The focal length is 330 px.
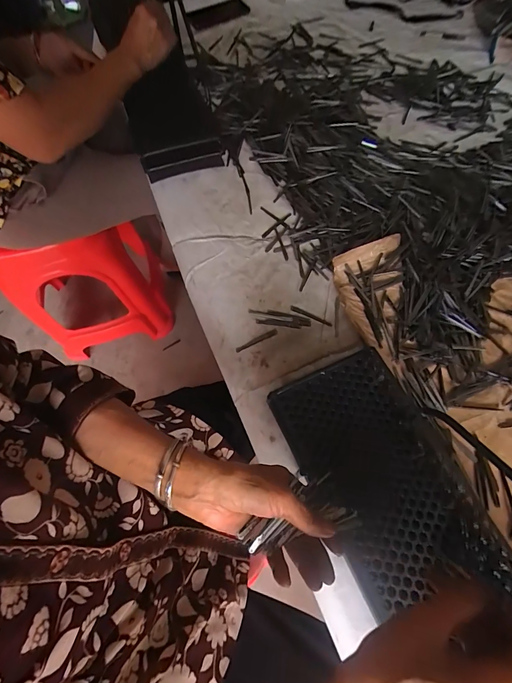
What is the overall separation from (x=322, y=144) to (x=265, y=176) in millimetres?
119

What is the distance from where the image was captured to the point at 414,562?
31.9 cm

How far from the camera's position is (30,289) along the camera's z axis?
868 millimetres

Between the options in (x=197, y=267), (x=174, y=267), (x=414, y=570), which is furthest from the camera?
(x=174, y=267)

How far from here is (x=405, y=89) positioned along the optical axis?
0.69 meters

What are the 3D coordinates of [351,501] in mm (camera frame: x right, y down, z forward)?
(97, 163, 338)

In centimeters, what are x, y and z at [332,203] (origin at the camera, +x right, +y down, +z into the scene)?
(13.5, -24.4, 58.7)

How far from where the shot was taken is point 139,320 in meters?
1.08

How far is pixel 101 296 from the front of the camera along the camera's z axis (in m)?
1.29

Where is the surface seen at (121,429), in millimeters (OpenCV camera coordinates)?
(-129, 84, 318)

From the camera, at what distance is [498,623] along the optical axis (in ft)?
0.68

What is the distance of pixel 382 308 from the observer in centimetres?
50.2

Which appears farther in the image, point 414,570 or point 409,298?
point 409,298

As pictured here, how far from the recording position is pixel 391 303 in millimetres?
501

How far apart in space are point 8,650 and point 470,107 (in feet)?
3.29

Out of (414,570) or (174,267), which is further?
(174,267)

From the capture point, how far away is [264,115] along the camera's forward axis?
0.71 meters

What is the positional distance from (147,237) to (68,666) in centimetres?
116.1

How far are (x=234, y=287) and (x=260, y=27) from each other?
2.789 feet

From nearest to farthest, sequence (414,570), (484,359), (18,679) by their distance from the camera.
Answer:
1. (18,679)
2. (414,570)
3. (484,359)

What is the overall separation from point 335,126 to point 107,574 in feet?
2.53

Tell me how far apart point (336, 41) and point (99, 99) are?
1.910 ft

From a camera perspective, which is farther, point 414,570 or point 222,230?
point 222,230
